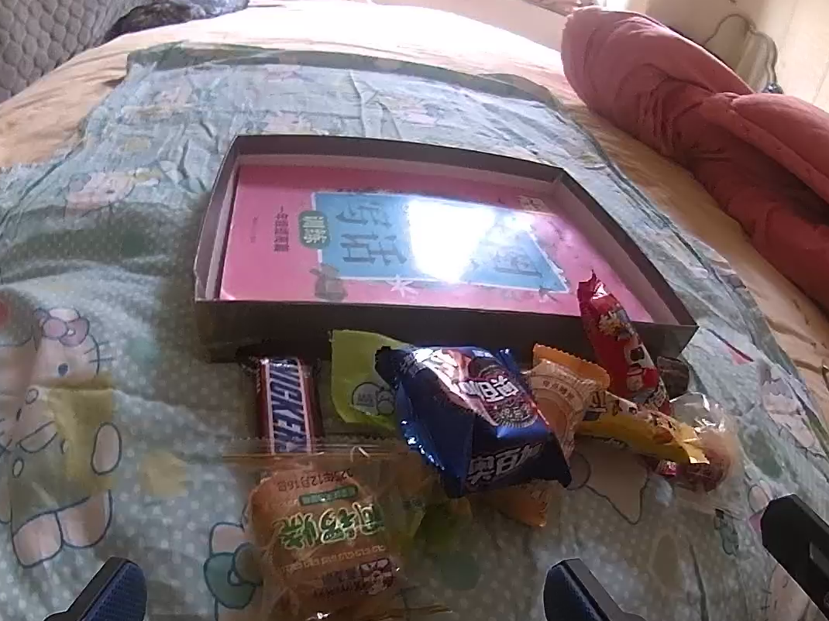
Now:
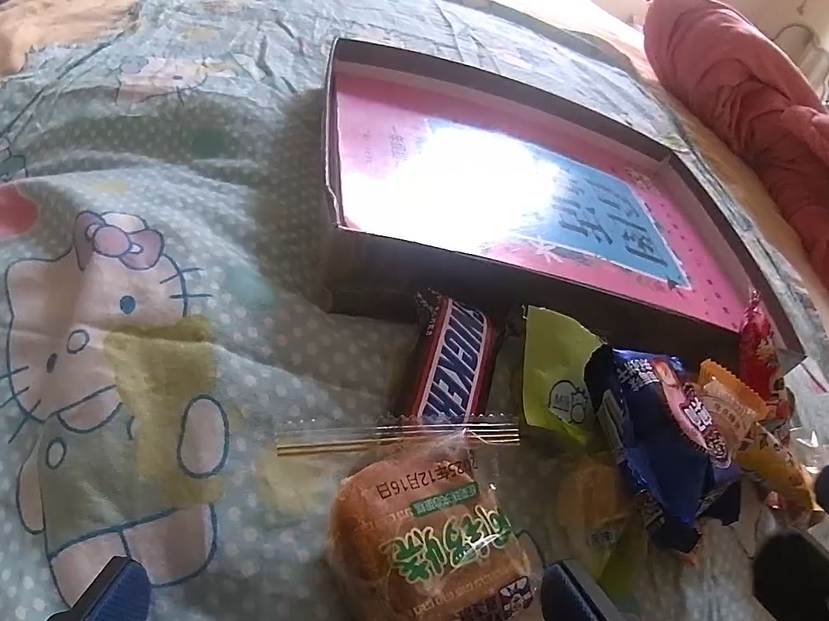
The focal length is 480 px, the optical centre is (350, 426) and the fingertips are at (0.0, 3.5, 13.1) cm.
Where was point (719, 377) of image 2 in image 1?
[551, 357]
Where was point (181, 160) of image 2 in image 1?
[114, 261]
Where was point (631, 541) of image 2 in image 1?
[455, 509]
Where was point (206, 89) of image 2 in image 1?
[131, 200]
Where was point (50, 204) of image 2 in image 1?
[16, 305]
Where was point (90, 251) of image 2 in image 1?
[40, 336]
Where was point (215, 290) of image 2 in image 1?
[119, 355]
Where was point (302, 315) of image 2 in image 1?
[179, 365]
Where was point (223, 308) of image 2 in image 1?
[123, 366]
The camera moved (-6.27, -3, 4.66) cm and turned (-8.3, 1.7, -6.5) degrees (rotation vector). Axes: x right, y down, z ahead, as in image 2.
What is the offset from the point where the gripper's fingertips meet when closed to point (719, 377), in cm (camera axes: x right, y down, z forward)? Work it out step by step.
Match in image 1: (551, 357)
Lens distortion: too large to triangulate
Estimated depth ≈ 15.6 cm
Right of the camera ≈ 15.4 cm
Down from the camera ≈ -2.0 cm
Offset = (right, down, depth) − fingertips = (15.4, -2.0, 15.6) − (0.0, 3.5, 13.1) = (15.4, -5.5, 2.5) cm
Is that point where the fingertips would close? no
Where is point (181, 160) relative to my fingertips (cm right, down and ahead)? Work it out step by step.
Match in image 1: (114, 261)
Lens distortion: too large to triangulate
Estimated depth ≈ 20.1 cm
Right of the camera ≈ -8.4 cm
Down from the camera ≈ -13.2 cm
Offset = (right, down, depth) − fingertips = (-8.4, -13.2, 20.1) − (0.0, 3.5, 13.1) = (-8.4, -16.7, 7.0) cm
Is that point where the fingertips would close? no
